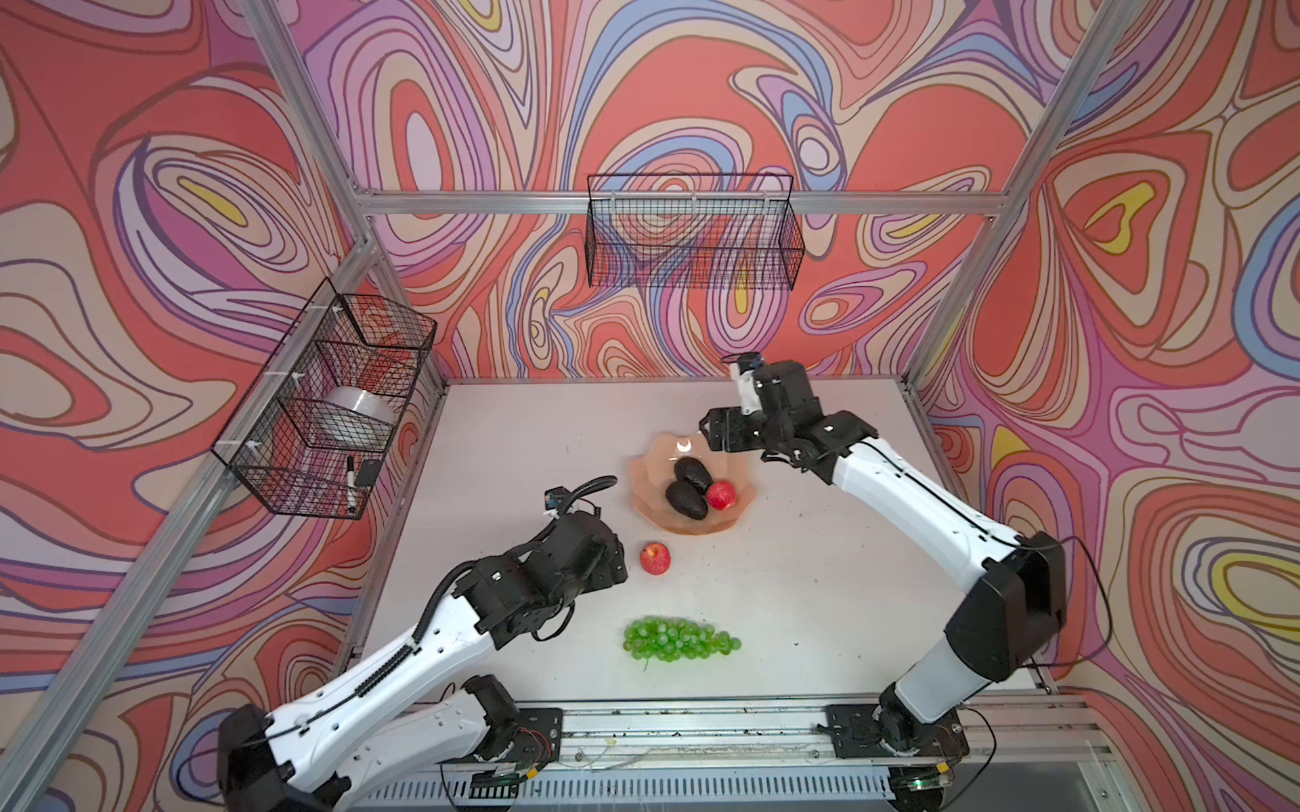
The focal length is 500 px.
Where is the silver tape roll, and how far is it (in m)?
(376, 405), 0.748 m
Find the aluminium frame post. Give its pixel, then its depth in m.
(1003, 218), 0.934 m
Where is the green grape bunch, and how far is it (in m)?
(653, 637), 0.796 m
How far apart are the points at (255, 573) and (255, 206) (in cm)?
52.0
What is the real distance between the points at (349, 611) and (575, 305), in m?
0.75
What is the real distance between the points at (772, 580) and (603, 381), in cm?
65.2
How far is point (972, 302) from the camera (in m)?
1.06
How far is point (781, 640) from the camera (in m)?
0.84
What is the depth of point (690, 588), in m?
0.91
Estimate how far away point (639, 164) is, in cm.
89.7
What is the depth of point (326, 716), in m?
0.41
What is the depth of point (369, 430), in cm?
73.5
